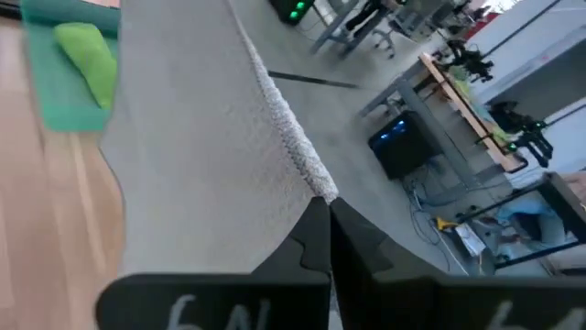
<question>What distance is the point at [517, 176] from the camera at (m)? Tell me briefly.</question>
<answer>I'd estimate 2.7 m.</answer>
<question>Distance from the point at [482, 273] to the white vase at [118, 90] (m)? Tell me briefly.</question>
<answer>I can't find the white vase in this picture.</answer>
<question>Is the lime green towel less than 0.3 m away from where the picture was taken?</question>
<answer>no</answer>
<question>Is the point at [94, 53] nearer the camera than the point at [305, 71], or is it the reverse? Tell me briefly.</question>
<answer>The closer one is the point at [94, 53].</answer>
